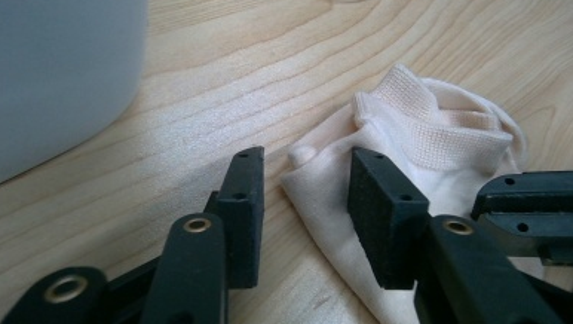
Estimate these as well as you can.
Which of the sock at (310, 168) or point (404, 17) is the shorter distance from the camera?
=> That would be the sock at (310, 168).
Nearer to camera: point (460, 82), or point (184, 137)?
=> Point (184, 137), by the look of it.
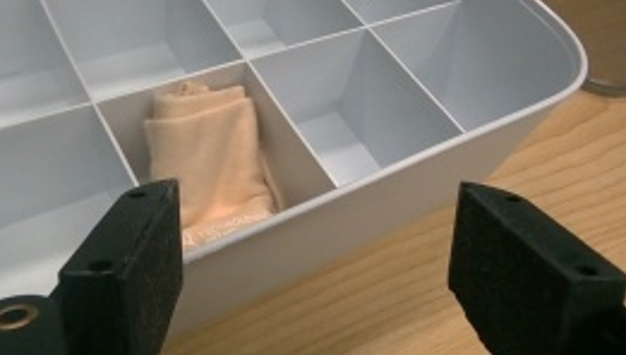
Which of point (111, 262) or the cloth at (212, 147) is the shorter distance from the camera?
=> That would be point (111, 262).
